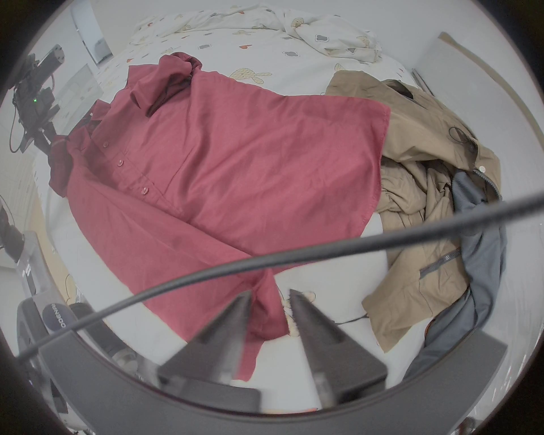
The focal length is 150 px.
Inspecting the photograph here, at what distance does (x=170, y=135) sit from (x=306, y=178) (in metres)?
0.205

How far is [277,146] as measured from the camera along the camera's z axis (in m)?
0.166

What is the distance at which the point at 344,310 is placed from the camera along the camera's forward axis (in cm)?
14.7

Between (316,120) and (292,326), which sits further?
(316,120)

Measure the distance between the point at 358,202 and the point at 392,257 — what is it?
101mm

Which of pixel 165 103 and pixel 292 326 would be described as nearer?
pixel 292 326

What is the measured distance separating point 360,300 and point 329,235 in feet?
0.331

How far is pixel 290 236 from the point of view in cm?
13.6

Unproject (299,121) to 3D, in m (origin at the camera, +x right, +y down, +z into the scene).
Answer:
(0.038, -0.132, 0.176)

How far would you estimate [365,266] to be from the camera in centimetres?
16.1

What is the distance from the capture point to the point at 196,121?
0.575 feet

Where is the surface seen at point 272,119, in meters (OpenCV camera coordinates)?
(0.001, -0.137, 0.180)

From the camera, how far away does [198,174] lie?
0.158 metres

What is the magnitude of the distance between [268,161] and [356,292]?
0.190 meters

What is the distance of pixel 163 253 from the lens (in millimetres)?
131

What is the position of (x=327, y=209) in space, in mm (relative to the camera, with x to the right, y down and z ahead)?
(58, -10, 146)

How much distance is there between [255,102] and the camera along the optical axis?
7.41 inches

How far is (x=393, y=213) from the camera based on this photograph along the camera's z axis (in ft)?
0.551

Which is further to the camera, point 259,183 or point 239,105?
point 239,105

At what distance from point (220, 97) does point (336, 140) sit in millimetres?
194

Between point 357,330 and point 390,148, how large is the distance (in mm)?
236
